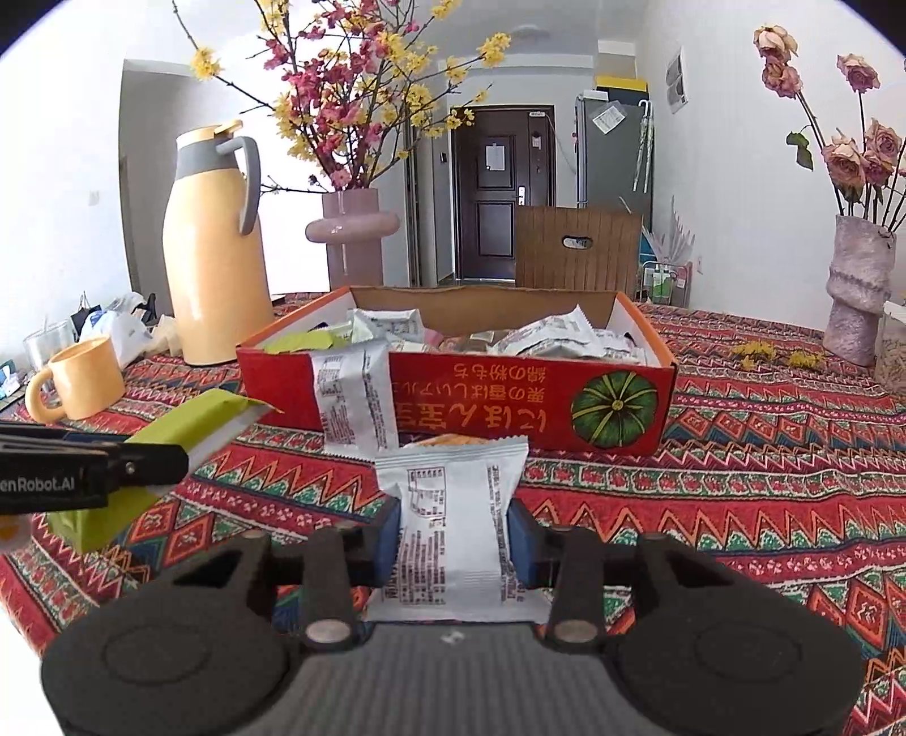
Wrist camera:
> A rope from the camera is just long enough to reach the pale vase at (354, 226). Would it reach the white snack packet at (354, 392) too?
A) no B) yes
B)
> If the white snack packet at (354, 392) were moved to exactly where the pale vase at (354, 226) is, would it look bigger in the photo?
A) yes B) no
B)
